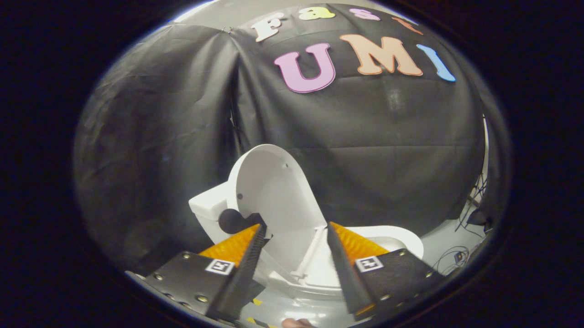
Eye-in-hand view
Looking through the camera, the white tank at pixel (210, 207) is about 0.23 m away.
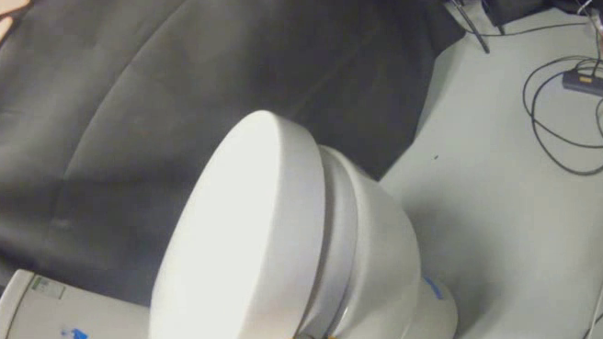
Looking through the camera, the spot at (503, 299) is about 0.39 m away.
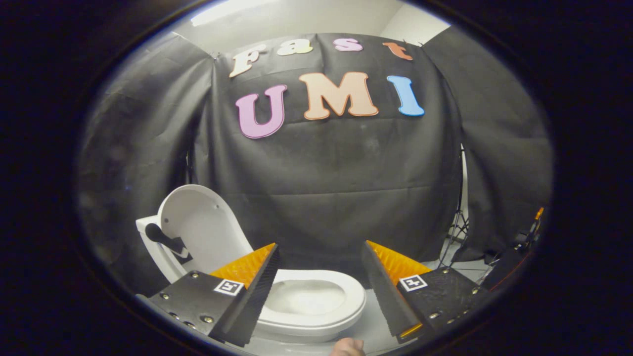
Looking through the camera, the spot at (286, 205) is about 0.76 m away.
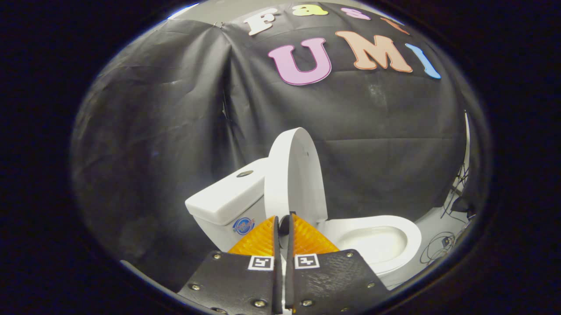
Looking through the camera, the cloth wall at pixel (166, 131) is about 0.38 m away.
